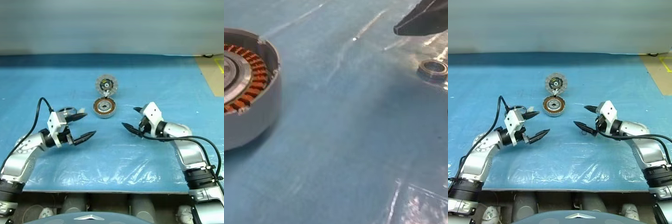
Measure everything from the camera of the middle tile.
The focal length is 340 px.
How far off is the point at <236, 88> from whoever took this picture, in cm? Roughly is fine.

about 17 centimetres

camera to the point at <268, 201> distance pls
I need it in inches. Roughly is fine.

about 6 inches

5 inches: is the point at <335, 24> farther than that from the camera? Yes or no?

yes

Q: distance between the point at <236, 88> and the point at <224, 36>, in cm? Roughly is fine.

about 6 centimetres

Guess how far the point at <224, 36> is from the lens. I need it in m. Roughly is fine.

about 0.21 metres

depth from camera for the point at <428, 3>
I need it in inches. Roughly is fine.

about 7 inches

